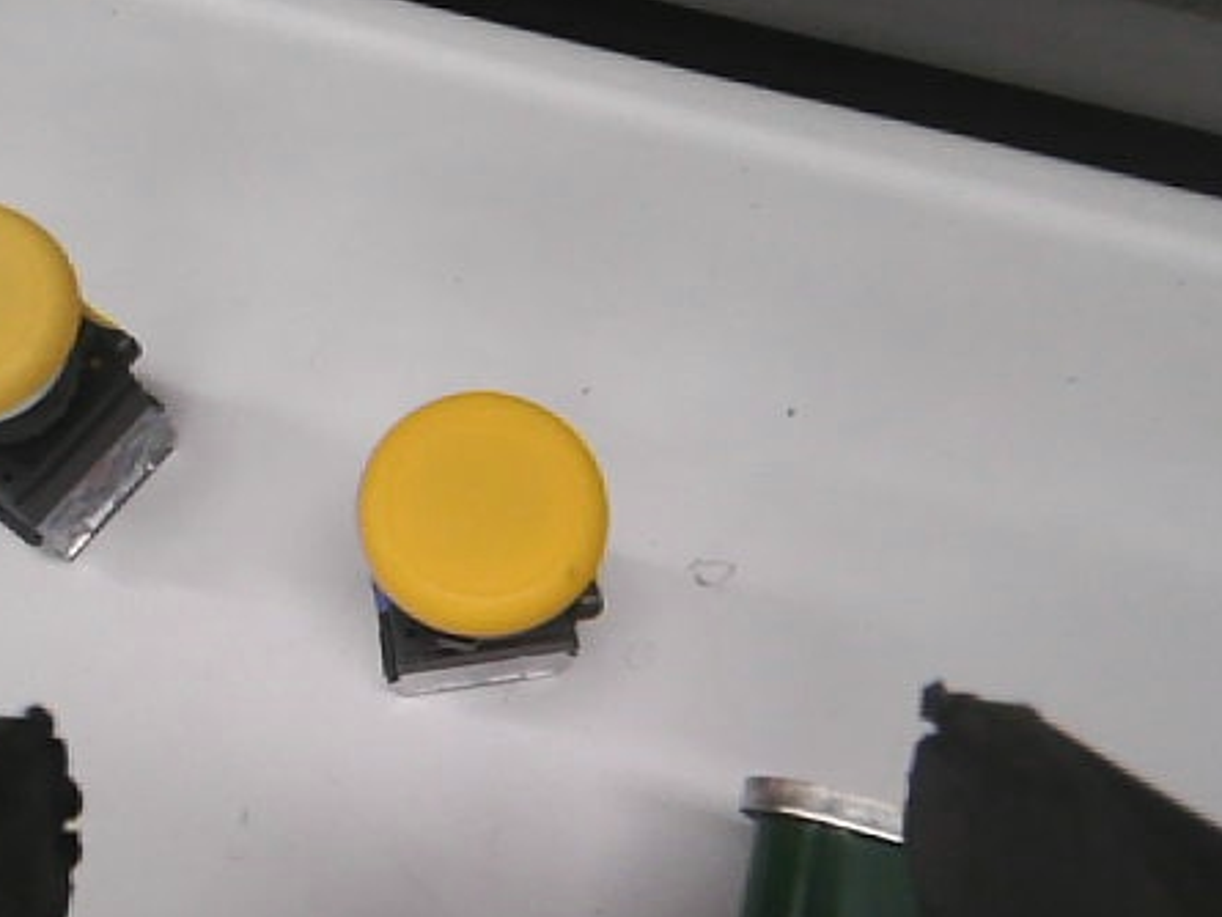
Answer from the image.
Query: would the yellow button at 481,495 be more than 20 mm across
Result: yes
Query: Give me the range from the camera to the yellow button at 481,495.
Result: 203 mm
